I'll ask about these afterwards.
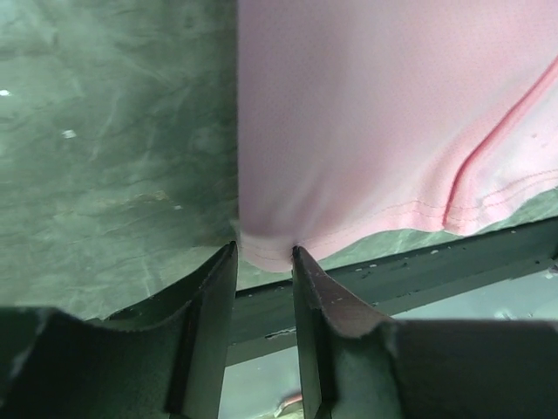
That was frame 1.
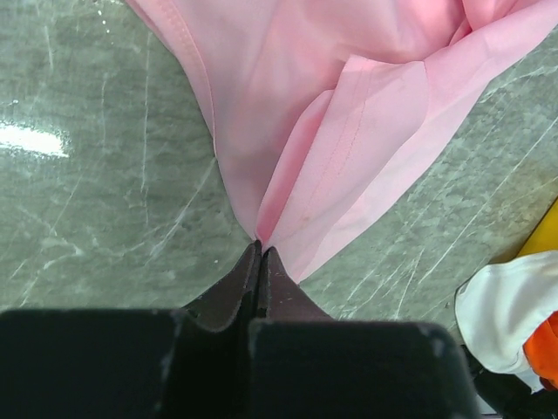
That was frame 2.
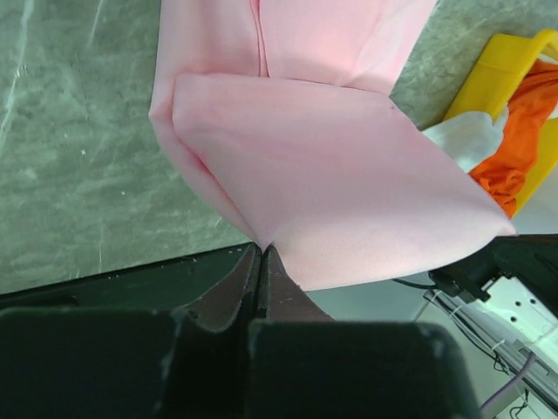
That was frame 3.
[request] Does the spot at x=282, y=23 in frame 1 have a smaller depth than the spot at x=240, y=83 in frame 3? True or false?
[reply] true
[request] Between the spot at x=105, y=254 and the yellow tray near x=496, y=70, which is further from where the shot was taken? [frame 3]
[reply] yellow tray near x=496, y=70
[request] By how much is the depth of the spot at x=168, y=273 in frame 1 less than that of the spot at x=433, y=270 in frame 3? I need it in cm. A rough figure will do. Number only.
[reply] 37
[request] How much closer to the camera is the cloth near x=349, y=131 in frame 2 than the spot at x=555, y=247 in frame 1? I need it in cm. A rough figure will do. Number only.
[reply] 11
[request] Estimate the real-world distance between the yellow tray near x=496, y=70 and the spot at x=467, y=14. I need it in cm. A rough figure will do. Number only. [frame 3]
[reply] 7
